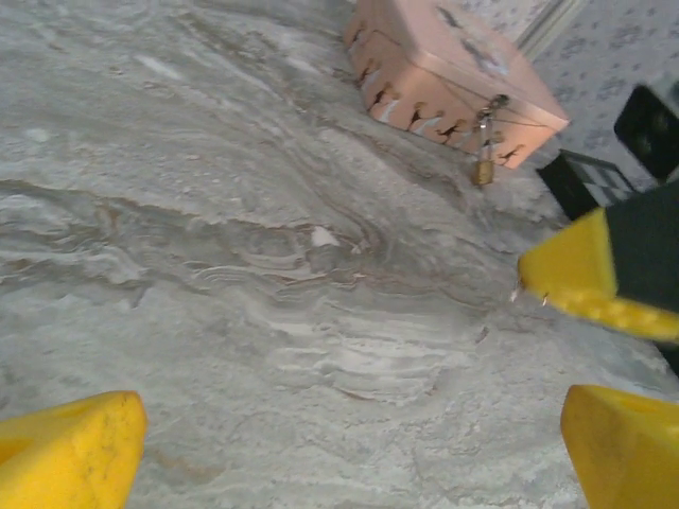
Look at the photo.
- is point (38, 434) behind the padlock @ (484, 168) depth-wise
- no
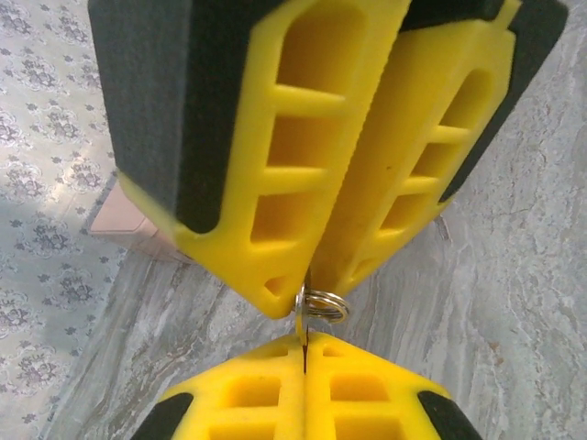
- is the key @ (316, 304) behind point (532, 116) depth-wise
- no
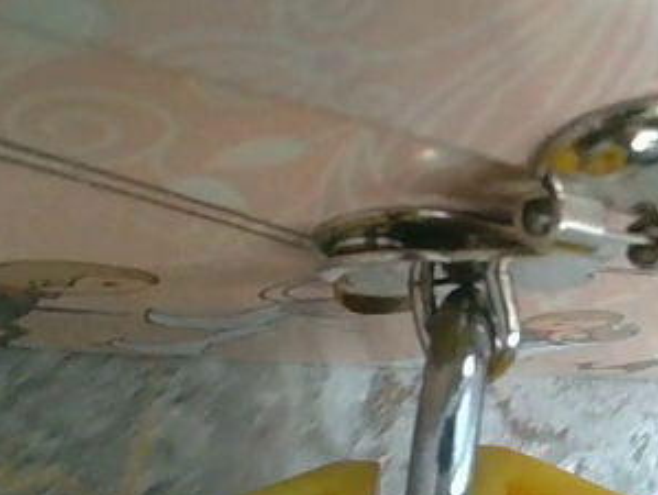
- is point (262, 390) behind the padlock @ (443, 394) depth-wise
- yes
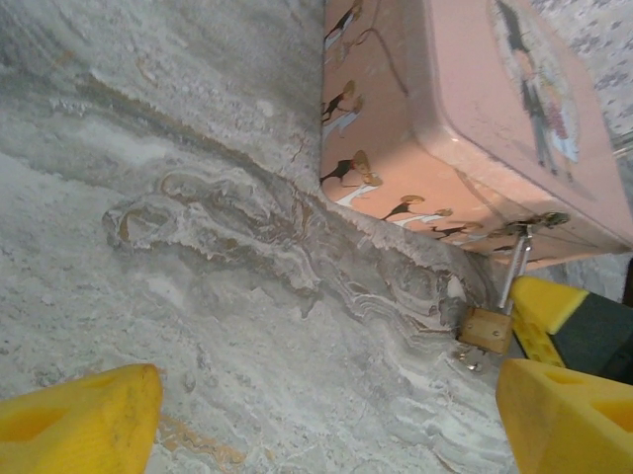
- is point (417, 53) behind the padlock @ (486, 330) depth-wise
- no
